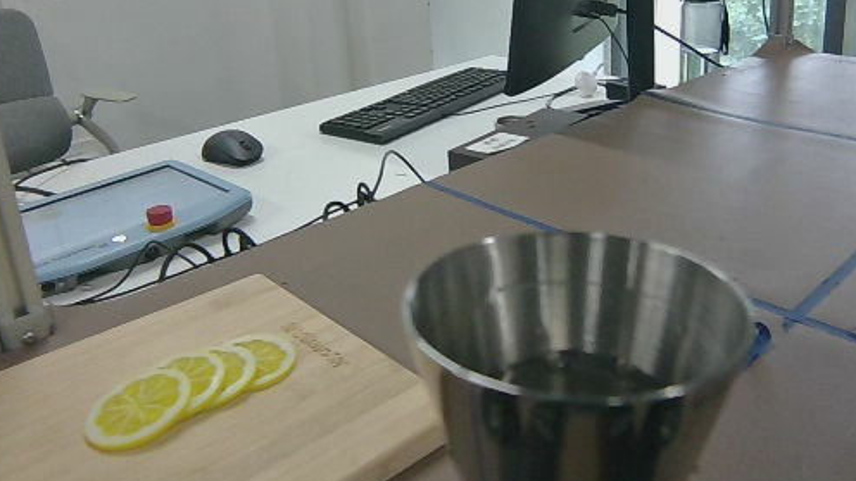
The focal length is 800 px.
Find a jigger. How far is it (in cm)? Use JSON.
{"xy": [580, 356], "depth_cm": 13.8}
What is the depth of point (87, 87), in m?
2.413
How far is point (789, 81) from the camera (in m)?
1.164
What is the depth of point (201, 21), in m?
2.644
